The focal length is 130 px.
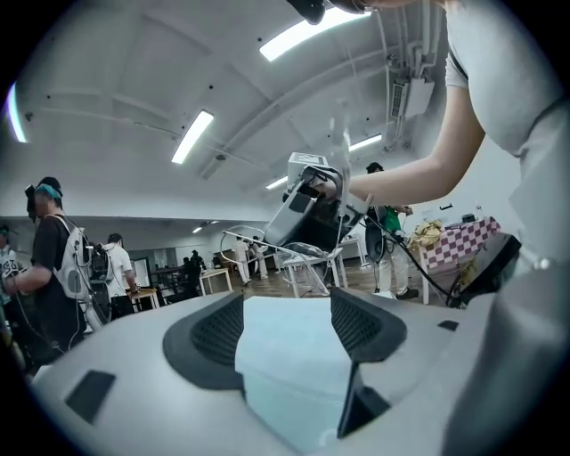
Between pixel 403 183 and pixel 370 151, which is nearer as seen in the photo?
pixel 403 183

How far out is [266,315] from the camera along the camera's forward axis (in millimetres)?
538

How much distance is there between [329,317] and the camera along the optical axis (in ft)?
1.417

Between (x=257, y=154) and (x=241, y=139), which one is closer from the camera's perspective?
(x=241, y=139)

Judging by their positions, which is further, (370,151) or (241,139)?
(370,151)

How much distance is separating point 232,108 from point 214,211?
2.691m

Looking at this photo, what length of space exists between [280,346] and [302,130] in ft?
11.706

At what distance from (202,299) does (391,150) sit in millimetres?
5350

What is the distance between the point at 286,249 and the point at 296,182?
0.119 meters

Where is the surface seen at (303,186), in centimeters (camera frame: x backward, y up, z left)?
(-18.8, 5.6, -2.3)

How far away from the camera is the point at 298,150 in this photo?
134.56 inches

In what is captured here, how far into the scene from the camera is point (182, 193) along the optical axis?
2.876m

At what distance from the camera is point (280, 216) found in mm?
157

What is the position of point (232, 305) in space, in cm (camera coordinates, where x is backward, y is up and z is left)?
(-7.4, -5.1, 3.4)

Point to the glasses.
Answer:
[309,250]

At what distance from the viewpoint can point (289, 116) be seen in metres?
2.338

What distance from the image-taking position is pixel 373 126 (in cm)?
266.1

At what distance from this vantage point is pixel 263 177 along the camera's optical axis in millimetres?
4238
